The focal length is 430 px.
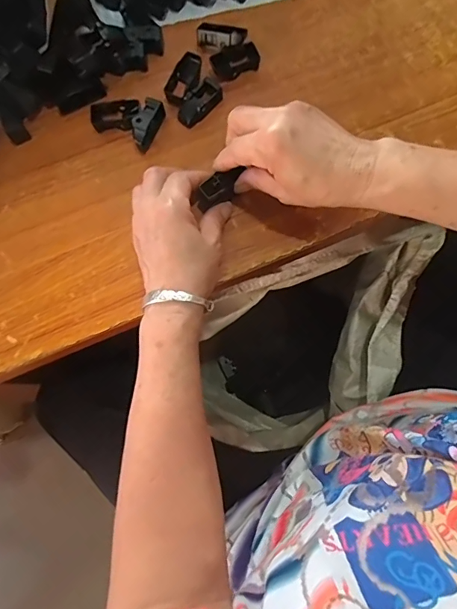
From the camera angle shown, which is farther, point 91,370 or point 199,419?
point 91,370

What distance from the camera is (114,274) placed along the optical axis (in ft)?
1.341

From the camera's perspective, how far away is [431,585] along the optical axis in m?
0.209

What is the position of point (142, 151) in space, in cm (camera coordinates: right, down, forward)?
(-8.7, -15.5, 43.2)

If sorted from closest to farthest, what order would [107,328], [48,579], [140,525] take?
1. [140,525]
2. [107,328]
3. [48,579]

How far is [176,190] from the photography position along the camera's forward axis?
0.359 m

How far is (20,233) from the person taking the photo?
0.417m

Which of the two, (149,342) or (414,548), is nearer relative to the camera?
(414,548)

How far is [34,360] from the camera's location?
1.288 feet

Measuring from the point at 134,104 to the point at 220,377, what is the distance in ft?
1.713

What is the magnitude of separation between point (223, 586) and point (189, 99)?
423 millimetres

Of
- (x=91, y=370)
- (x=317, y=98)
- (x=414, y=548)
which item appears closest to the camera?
(x=414, y=548)

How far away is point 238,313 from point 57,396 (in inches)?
9.42

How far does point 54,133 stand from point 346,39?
0.324m

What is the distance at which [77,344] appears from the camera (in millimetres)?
395

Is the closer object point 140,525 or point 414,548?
point 414,548

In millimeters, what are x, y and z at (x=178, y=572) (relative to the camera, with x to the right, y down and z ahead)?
(-33, 176, 287)

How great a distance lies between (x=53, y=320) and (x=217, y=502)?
21.6cm

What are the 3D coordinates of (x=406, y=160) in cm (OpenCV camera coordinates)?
(13.1, -10.7, 31.3)

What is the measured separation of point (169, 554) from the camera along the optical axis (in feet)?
0.947

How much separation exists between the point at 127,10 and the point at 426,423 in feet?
1.649

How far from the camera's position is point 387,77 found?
0.438 metres

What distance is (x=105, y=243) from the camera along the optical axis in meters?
0.415
